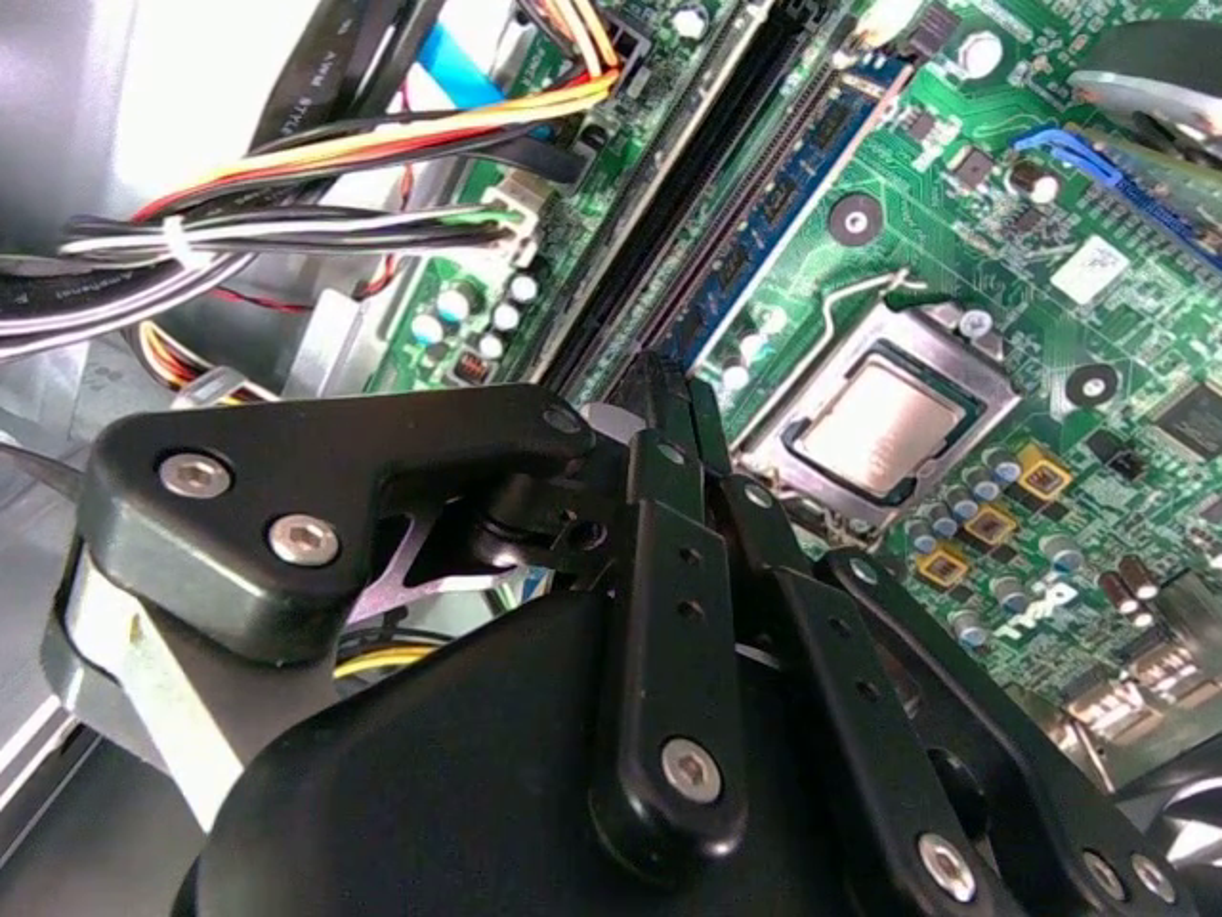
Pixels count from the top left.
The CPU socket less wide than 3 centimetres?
nope
